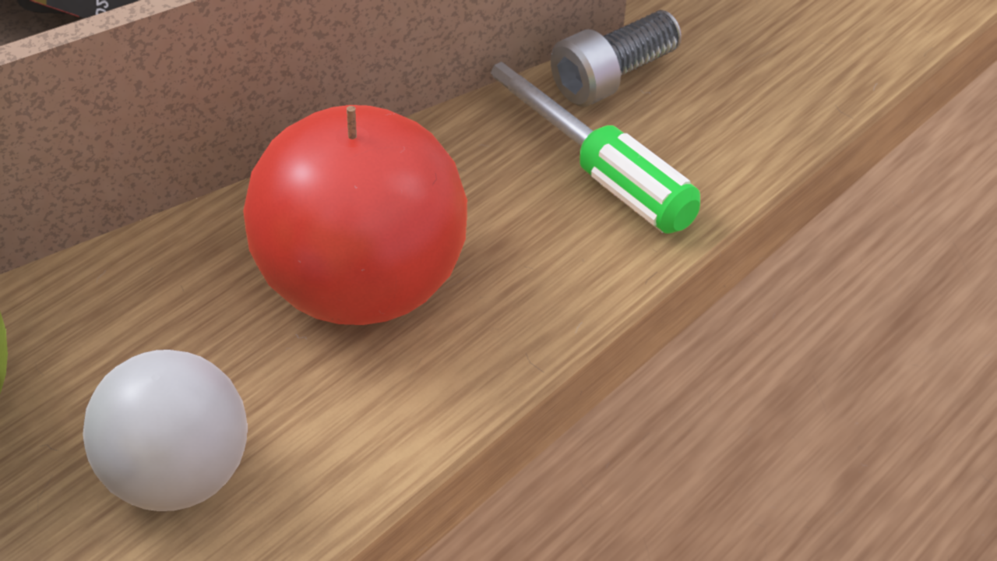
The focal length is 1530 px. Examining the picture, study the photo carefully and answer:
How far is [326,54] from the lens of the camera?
1.630ft

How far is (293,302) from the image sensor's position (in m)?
0.445

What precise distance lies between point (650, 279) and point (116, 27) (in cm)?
18.0

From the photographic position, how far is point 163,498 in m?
0.394

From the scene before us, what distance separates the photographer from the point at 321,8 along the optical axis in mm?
484

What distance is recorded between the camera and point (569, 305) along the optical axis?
474 mm

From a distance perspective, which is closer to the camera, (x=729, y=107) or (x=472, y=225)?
(x=472, y=225)

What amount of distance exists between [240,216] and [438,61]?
89 millimetres

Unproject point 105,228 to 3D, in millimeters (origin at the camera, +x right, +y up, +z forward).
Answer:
(-126, 17, 490)

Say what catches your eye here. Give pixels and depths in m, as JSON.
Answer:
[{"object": "bolt", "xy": [610, 56], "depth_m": 0.529}, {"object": "ball", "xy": [165, 430], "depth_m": 0.387}]

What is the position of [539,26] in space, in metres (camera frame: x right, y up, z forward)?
(0.015, 0.091, 0.547)

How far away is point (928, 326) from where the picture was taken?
1338mm

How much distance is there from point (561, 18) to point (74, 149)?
183 mm

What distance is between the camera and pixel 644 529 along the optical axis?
1.178 metres

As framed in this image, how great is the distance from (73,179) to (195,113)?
4.3 centimetres

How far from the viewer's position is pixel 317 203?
0.424 meters

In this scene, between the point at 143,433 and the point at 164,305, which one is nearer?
the point at 143,433

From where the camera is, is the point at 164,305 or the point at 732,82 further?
the point at 732,82
